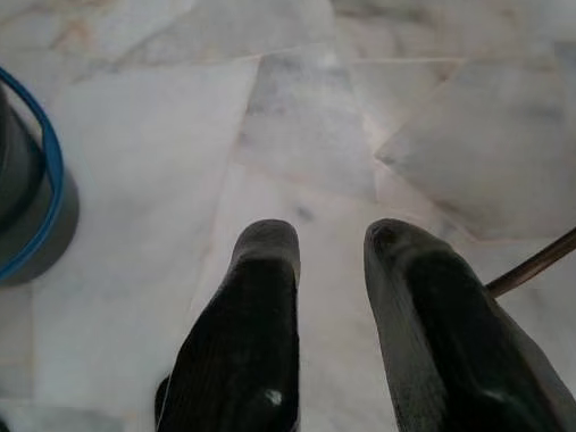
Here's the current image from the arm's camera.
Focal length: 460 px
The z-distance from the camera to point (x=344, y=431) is 664 mm.
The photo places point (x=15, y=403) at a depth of 630 mm.
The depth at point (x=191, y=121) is 723 mm.
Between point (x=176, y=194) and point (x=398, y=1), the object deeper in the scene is point (x=398, y=1).
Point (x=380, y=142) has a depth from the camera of 748 mm.
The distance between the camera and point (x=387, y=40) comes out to 790 mm.
